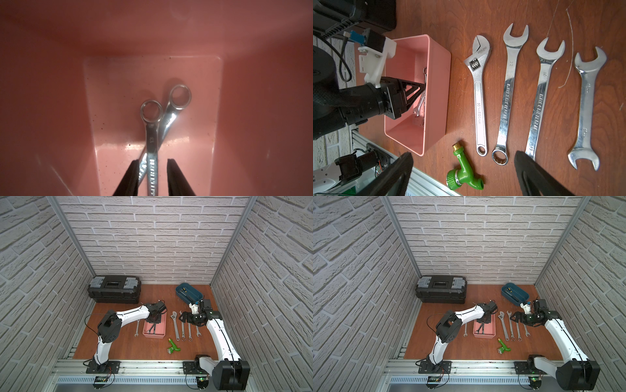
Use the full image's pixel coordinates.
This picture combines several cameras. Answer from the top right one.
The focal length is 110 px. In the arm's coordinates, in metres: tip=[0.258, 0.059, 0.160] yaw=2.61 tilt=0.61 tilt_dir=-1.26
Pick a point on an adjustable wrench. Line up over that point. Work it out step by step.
Adjustable wrench: pixel (479, 95)
Spot straight below the gripper: (499, 119)
Offset right in the picture ~ -0.043 m
Offset up in the picture ~ 0.044 m
Picture right, in the arm's axes = (cos(yaw), sin(yaw)) = (cos(2.61), sin(2.61)) = (-0.862, 0.507)
Picture up, in the arm's axes = (-sin(yaw), cos(yaw)) = (-0.507, -0.862)
Move = offset right * picture right + offset up * picture up = -0.043 * (-0.862, 0.507) + 0.044 * (-0.507, -0.862) = (0.015, -0.060) m
New position = tip + move = (0.258, 0.059) + (0.015, -0.060) = (0.273, -0.001) m
Distance to move = sqrt(0.015**2 + (-0.060)**2) = 0.062 m
Lined up to begin with (within 0.02 m)? 0.062 >= 0.02, so no
